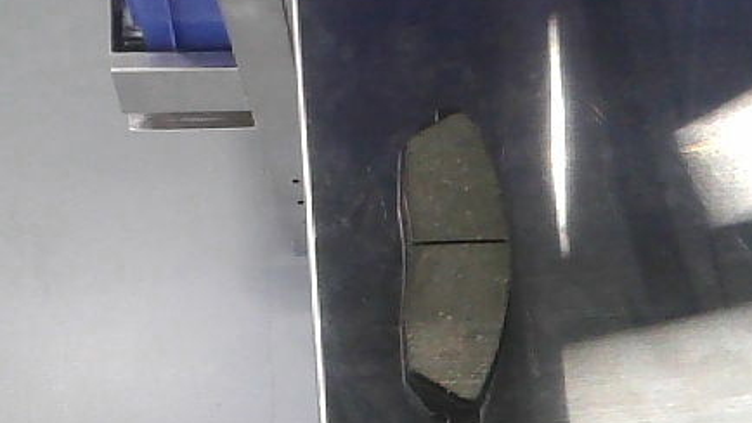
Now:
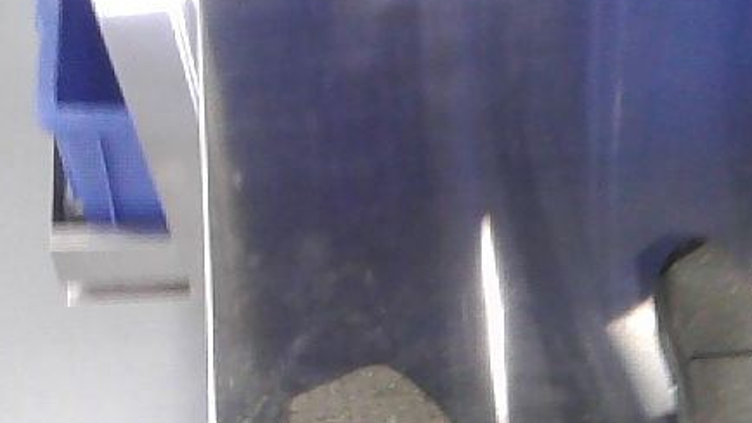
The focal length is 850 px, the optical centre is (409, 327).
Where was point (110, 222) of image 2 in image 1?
[170, 50]
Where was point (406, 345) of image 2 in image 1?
[507, 146]
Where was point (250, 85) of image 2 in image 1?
out of view
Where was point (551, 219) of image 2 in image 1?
[666, 11]
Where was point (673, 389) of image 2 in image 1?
out of view
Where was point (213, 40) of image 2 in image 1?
out of view
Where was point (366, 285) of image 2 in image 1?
[465, 82]
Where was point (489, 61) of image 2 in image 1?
out of view
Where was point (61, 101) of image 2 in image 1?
out of view
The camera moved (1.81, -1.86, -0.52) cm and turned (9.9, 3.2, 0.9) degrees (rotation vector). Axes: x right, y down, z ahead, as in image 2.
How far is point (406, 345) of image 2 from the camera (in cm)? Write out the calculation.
Match in image 1: (507, 146)
Lens distortion: small
Corrected for the turn = (507, 146) rotated by (-9.9, -3.2, -0.9) degrees = (456, 295)
Shift in x = 456 − 406 = 50 px
Pixels from centre = 456 − 409 = 47 px
Depth = (focal length × move right − pixels from centre × move ahead) / shift = (850 × 1.81 − 47 × (-0.52)) / 50 = (1538.5 − (-24.44)) / 50 = 1562.94 / 50 = 31.3 cm
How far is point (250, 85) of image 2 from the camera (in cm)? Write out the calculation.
Match in image 1: out of view, so can't triangulate
Estimated depth ≈ 37.6 cm
